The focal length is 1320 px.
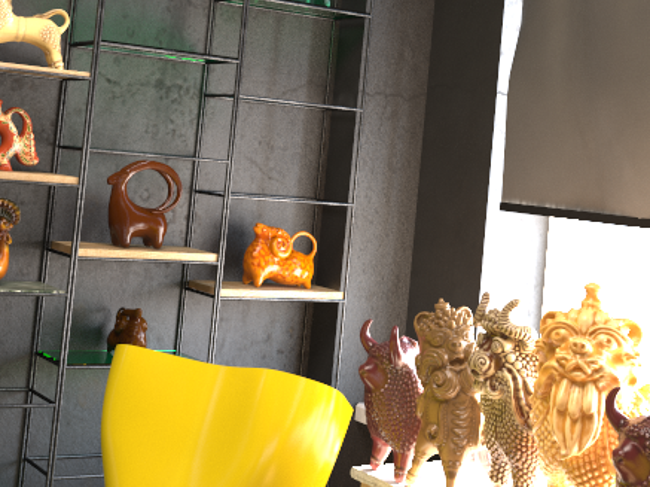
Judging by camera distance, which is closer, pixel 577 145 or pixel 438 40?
pixel 577 145

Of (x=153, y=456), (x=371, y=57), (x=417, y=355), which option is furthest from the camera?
(x=371, y=57)

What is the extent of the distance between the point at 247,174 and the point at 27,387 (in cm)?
103

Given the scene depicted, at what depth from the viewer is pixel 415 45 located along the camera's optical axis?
485cm

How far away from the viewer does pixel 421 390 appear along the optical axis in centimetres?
383

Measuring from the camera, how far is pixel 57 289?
13.9 feet

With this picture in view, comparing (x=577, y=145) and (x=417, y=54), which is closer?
(x=577, y=145)

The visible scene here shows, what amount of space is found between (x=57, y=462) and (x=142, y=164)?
1016 millimetres

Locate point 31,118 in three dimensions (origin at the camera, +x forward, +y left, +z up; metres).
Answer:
(4.36, 0.95, 0.41)

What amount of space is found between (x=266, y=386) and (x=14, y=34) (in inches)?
59.1

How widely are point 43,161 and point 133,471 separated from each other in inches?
52.3

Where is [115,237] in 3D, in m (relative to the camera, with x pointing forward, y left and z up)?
(4.40, 0.68, 0.03)

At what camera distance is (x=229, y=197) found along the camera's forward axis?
4435mm

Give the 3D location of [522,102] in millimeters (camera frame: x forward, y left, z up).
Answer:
(4378, -665, 472)

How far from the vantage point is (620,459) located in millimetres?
2903

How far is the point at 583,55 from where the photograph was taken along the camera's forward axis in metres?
4.13

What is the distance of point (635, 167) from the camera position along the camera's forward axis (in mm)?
3875

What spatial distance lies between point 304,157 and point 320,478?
1.70m

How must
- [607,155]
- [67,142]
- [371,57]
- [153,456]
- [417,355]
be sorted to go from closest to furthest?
[153,456]
[417,355]
[607,155]
[67,142]
[371,57]

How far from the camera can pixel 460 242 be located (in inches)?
184

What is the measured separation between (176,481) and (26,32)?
5.01ft

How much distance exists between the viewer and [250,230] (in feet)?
15.7

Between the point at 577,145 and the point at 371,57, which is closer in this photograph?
the point at 577,145
